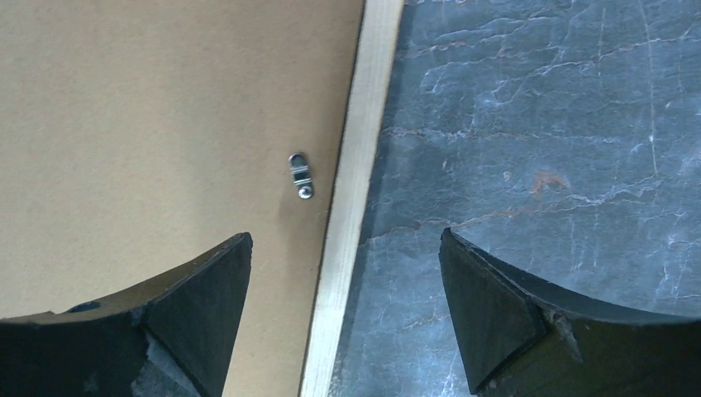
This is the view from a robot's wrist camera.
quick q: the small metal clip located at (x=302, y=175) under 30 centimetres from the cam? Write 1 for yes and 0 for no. 1
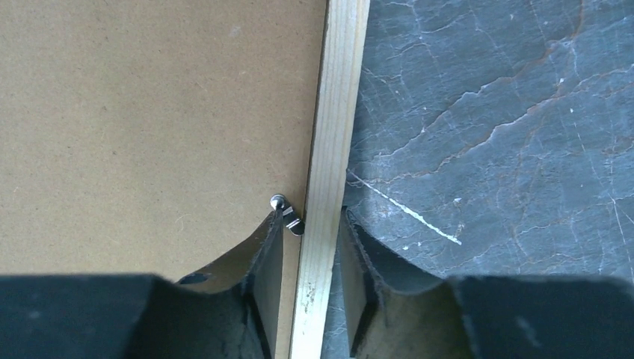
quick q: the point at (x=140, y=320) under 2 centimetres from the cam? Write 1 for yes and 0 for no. 0
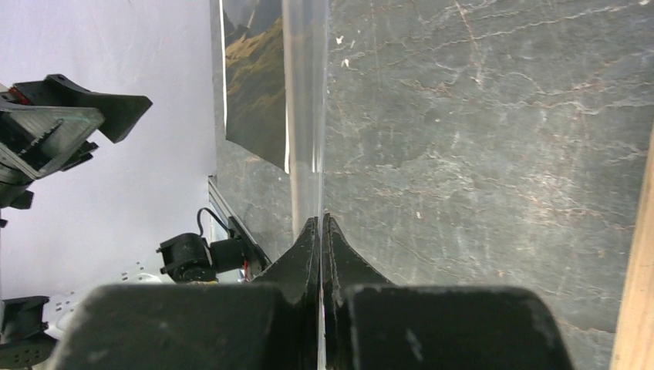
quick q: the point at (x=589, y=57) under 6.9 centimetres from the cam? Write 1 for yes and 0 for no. 0
